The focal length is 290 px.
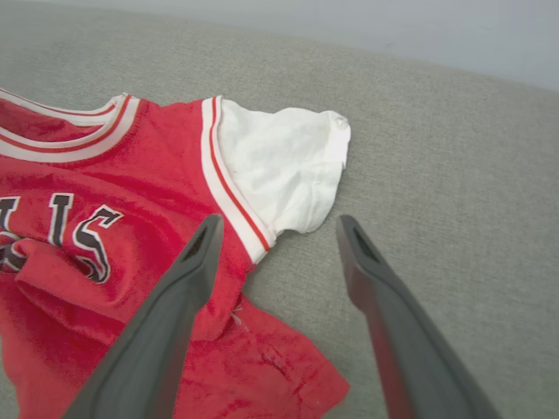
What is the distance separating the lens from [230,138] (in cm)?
22.7

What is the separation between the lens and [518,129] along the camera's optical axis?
261 millimetres

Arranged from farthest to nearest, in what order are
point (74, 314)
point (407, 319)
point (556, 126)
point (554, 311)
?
point (556, 126) → point (554, 311) → point (74, 314) → point (407, 319)

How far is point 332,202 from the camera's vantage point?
0.203 m

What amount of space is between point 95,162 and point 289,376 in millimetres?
206

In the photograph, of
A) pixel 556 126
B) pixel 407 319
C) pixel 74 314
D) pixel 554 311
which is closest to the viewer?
pixel 407 319

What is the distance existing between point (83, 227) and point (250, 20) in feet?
1.572

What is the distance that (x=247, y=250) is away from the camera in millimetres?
178

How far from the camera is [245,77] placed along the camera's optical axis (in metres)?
0.285

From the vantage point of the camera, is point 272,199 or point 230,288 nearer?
point 230,288

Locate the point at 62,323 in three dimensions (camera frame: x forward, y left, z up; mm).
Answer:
(151, 120, -64)

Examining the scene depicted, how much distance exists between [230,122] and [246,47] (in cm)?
13.8

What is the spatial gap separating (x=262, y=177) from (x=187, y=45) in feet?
0.726

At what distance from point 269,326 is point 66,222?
5.70 inches

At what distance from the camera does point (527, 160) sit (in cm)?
24.2

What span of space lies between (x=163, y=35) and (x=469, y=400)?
40.9 cm

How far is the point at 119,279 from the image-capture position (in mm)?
155

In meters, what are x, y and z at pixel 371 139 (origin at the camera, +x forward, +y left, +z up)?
(0.246, -0.080, 0.061)

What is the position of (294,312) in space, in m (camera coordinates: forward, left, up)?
(0.181, -0.010, -0.066)

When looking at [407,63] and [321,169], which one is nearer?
[321,169]

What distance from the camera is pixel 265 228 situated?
18.5cm

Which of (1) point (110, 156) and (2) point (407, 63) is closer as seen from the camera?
(1) point (110, 156)

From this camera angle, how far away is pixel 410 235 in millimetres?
205
